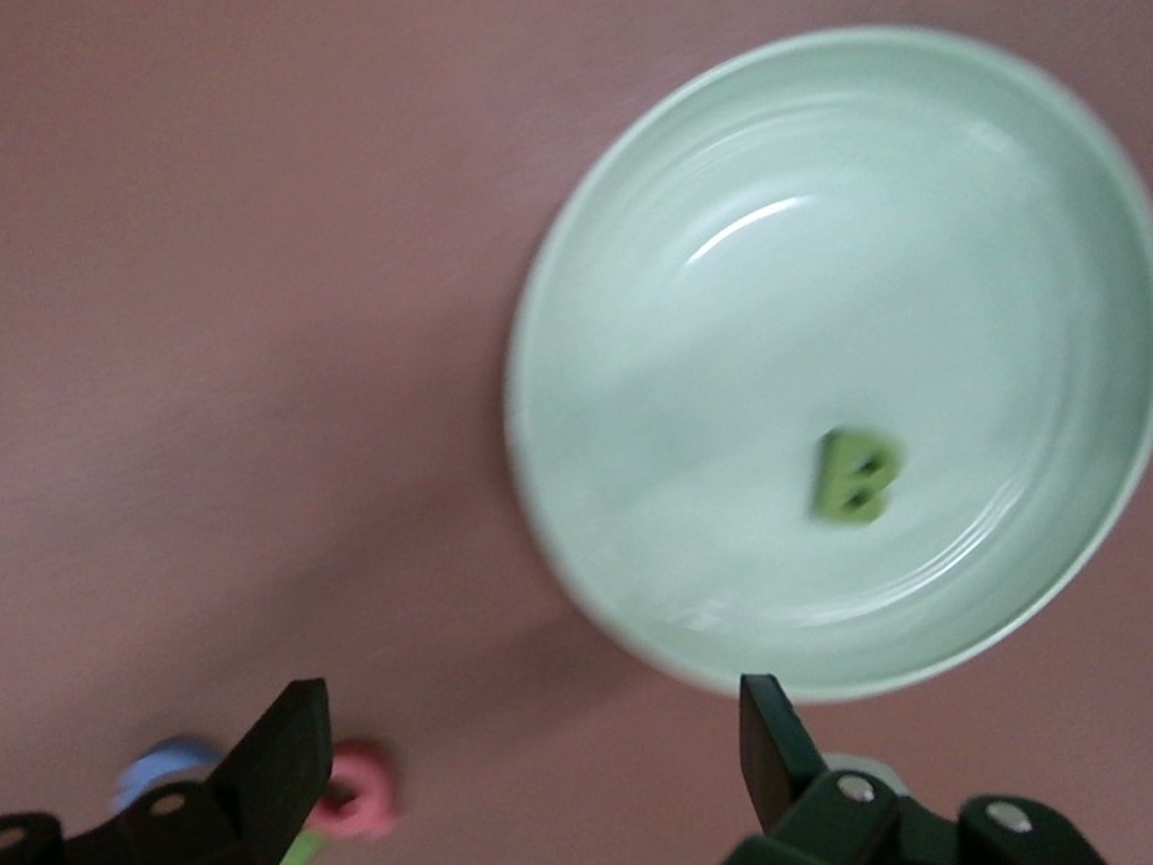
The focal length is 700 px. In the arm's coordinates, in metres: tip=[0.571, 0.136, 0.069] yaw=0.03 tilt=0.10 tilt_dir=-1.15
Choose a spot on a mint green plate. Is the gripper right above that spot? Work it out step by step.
Mint green plate: at (867, 229)
Spot straight below the gripper: (538, 566)
Error right in the picture: about 0.105 m
Error up in the picture: about 0.109 m
Picture right, in the arm's axes = (cos(yaw), sin(yaw)) = (cos(0.03), sin(0.03)) = (1.000, 0.030)
Picture up, in the arm's axes = (-sin(yaw), cos(yaw)) = (-0.030, 1.000)
Move = error right * picture right + error up * picture up = 0.105 * (1.000, 0.030) + 0.109 * (-0.030, 1.000) = (0.102, 0.112) m
New position = tip + move = (0.571, 0.136) + (0.102, 0.112) = (0.673, 0.248) m
Length of the move = sqrt(0.102^2 + 0.112^2) = 0.151 m
Lined up (within 0.02 m)? 0.151 >= 0.02, so no
